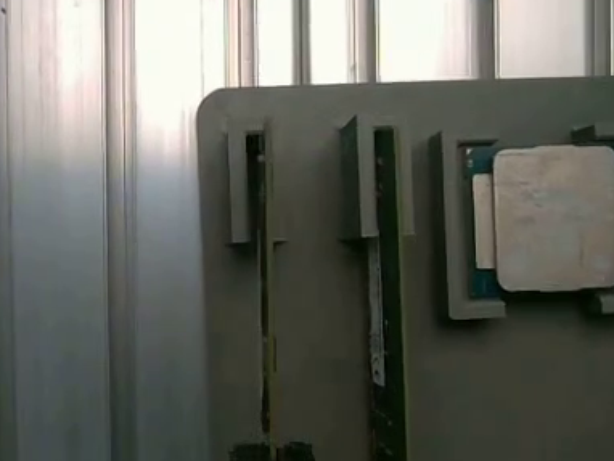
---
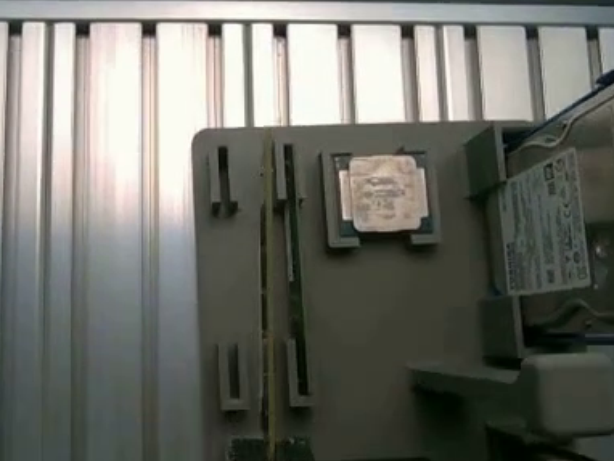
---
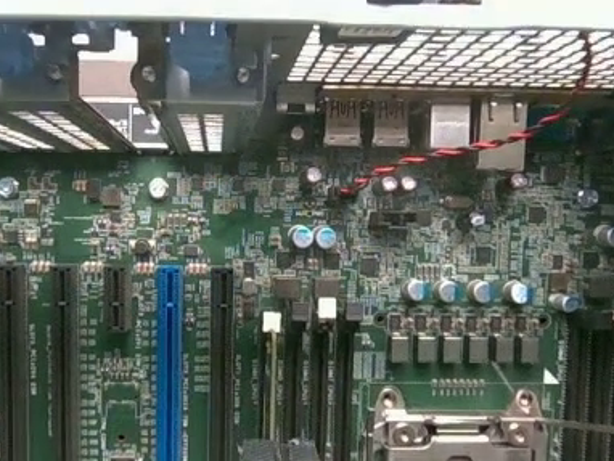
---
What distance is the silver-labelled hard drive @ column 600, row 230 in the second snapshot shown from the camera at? Roughly 10.8 inches.
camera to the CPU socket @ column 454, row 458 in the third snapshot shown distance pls 10.2 inches.
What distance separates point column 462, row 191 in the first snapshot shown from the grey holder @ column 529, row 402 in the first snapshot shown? I get 2.8 inches.
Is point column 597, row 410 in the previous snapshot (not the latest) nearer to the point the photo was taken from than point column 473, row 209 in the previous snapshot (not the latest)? yes
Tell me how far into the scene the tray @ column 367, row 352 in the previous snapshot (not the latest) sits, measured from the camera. Approximately 14.1 inches.
